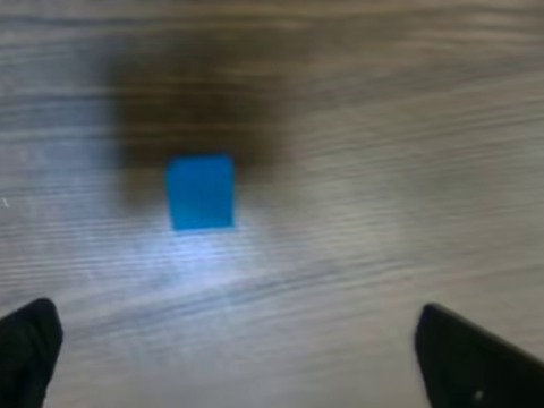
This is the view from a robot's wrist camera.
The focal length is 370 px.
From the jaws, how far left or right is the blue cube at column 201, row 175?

left by 13 millimetres

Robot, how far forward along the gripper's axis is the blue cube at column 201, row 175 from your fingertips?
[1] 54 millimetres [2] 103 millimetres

[1]

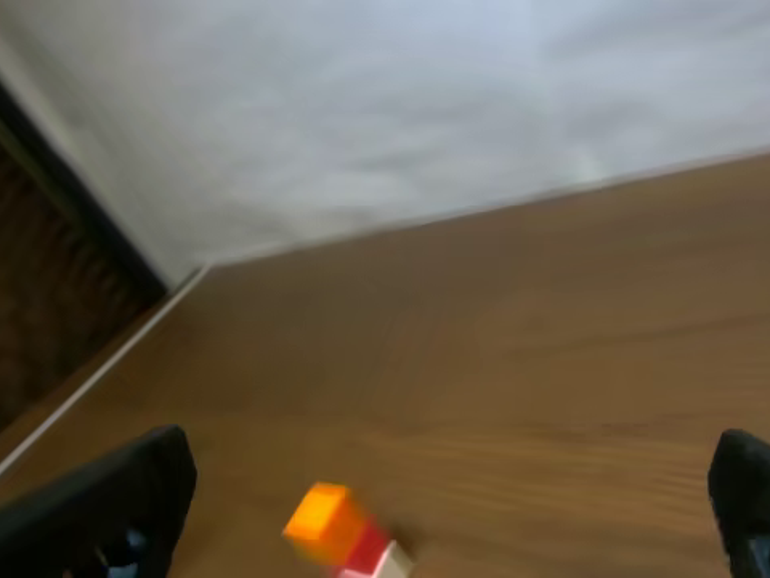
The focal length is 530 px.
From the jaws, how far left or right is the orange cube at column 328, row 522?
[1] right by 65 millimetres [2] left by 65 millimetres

[2]

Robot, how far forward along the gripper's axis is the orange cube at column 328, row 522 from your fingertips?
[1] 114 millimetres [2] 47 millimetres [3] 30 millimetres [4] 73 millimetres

[1]

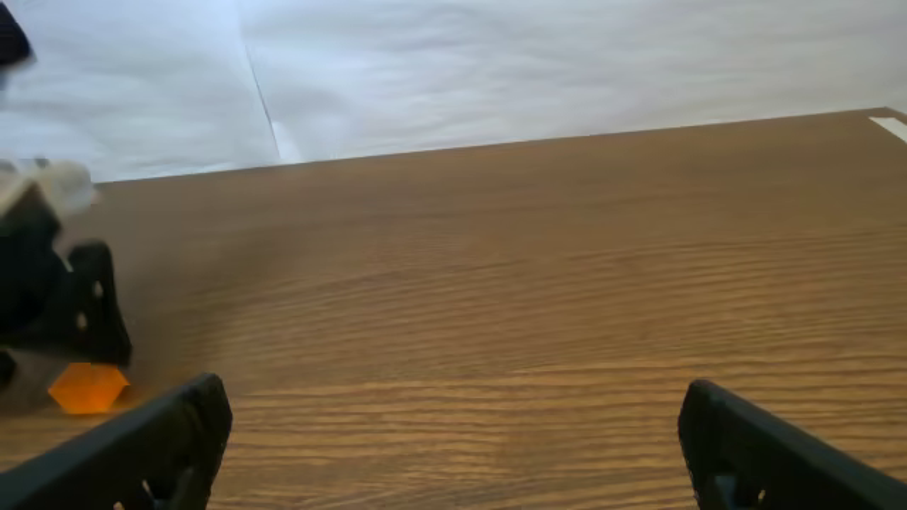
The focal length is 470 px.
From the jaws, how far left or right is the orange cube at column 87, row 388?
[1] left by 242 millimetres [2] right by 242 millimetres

[1]

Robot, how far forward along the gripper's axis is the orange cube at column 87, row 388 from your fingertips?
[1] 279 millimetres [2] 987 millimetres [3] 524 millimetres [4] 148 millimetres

[4]

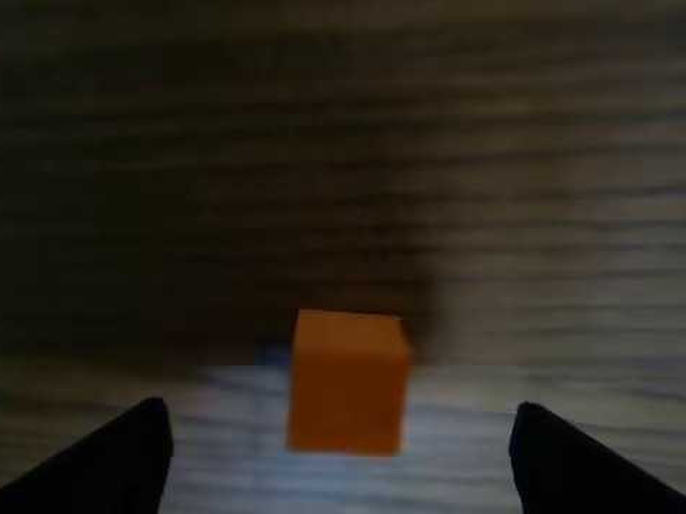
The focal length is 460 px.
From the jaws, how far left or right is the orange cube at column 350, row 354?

right by 2 millimetres

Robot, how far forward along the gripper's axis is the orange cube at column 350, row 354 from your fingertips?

11 millimetres

